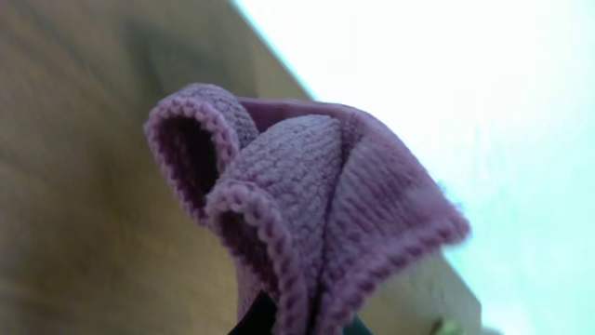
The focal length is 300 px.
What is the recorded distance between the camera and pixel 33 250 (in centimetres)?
16.3

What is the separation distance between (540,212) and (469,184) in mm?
131

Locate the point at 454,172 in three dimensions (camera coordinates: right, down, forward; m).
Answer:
(0.217, 0.006, 0.423)

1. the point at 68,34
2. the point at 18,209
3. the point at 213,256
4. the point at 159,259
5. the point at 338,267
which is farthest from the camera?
the point at 213,256

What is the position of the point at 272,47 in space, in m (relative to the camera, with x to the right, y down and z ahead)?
(-0.028, -0.126, 0.315)

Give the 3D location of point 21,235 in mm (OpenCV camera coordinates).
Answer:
(-149, 36, 160)

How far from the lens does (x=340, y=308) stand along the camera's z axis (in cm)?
6.3

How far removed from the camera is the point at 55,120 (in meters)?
0.17

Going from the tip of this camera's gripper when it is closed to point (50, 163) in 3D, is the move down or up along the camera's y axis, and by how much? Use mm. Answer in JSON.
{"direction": "up", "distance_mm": 36}

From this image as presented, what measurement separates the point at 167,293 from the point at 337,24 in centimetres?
27.2

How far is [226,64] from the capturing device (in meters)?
0.27

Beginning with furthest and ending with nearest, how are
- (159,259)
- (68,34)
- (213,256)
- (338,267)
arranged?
(213,256) > (159,259) > (68,34) > (338,267)

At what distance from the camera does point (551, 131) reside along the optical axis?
0.33 m

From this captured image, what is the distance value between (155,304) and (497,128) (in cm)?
38.2

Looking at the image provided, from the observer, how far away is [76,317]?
176mm

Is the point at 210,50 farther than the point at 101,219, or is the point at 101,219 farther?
the point at 210,50

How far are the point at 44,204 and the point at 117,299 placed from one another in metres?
0.07

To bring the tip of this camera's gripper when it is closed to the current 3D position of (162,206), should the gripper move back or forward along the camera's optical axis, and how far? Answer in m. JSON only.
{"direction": "forward", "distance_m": 0.122}

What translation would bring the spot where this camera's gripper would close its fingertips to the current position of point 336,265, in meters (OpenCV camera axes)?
(0.010, -0.009, -0.017)

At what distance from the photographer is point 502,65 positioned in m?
0.28

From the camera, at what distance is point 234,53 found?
0.908 feet

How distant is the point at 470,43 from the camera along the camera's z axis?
0.902 ft

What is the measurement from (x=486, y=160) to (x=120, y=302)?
41.9cm

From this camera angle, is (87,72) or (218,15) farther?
(218,15)

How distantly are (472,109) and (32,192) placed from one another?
0.39 meters

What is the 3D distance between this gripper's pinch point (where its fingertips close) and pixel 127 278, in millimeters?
157
